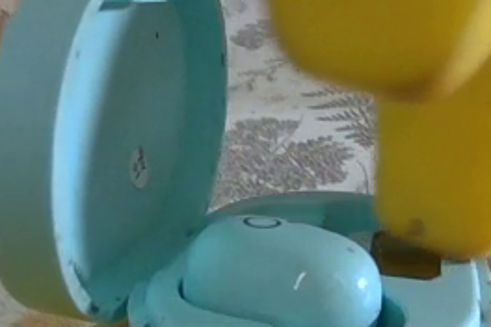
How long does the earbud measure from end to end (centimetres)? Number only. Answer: 2.1
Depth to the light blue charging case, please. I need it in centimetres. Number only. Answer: 9.0
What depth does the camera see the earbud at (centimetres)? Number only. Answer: 7.0
